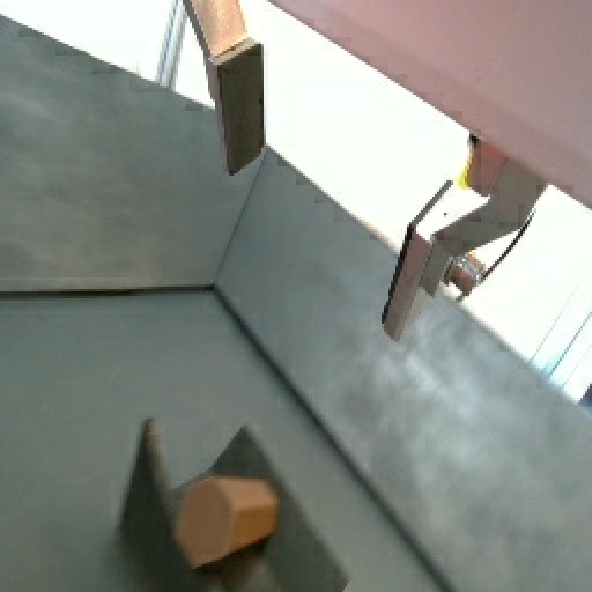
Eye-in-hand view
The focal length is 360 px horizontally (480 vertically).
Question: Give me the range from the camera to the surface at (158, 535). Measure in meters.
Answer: 0.208 m

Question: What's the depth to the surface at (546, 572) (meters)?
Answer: 0.318 m

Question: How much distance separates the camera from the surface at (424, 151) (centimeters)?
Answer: 55.3 cm

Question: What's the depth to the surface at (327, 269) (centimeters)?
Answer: 49.3 cm

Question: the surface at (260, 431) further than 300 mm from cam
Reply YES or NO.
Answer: YES

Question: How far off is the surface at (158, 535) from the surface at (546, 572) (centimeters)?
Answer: 33.2 cm

